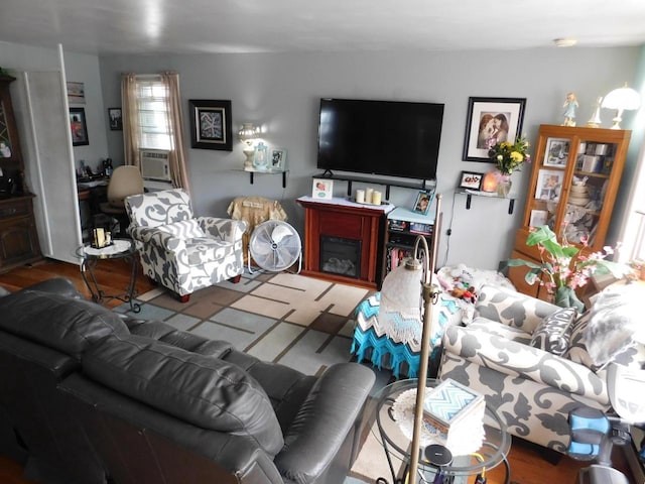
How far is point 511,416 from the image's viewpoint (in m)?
2.15

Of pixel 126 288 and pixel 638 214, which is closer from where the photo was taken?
pixel 638 214

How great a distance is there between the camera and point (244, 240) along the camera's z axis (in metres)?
4.84

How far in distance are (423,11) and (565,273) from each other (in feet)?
6.02

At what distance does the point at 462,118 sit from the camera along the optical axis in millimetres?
3986

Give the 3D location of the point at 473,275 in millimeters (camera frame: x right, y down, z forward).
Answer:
(1410, 316, 3975)

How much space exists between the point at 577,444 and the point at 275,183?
12.5ft

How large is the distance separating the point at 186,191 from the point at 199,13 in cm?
294

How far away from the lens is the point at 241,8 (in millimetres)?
2488

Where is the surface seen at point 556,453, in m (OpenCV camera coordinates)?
(1.20, 1.08, 2.17)

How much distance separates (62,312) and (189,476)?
0.80 meters

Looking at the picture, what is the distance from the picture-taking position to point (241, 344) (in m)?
3.17

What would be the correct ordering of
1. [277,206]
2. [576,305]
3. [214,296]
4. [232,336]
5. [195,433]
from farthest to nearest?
[277,206] > [214,296] > [232,336] > [576,305] > [195,433]

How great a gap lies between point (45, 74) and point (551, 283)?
4724mm

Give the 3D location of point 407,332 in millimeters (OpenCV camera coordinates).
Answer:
(517, 548, 2580)

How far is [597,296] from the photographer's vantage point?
2.39 meters

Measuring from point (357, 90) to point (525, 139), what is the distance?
166 centimetres

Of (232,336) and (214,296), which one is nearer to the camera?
(232,336)

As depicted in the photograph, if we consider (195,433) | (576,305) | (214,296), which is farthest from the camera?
(214,296)

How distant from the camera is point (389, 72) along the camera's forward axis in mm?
4117

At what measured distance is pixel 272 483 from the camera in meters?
1.23

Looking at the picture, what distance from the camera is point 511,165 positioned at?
3.70m

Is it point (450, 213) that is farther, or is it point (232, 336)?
point (450, 213)
